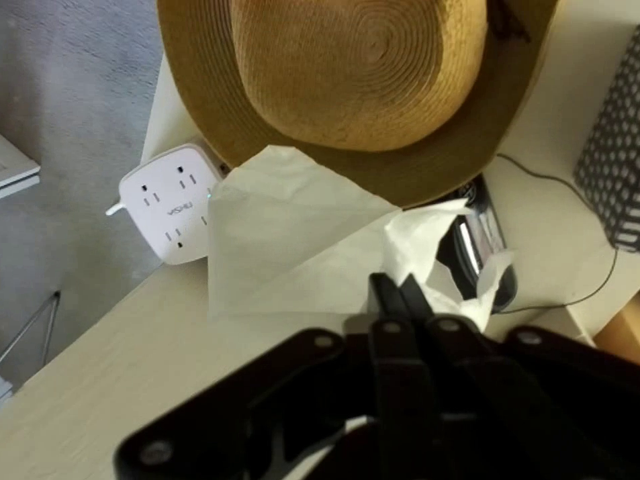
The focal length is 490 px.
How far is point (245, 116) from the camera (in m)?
0.417
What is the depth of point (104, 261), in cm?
144.7
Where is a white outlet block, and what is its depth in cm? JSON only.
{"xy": [164, 190], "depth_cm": 44.7}
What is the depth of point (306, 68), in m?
0.339
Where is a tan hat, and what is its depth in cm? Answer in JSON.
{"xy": [376, 82], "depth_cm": 30.2}
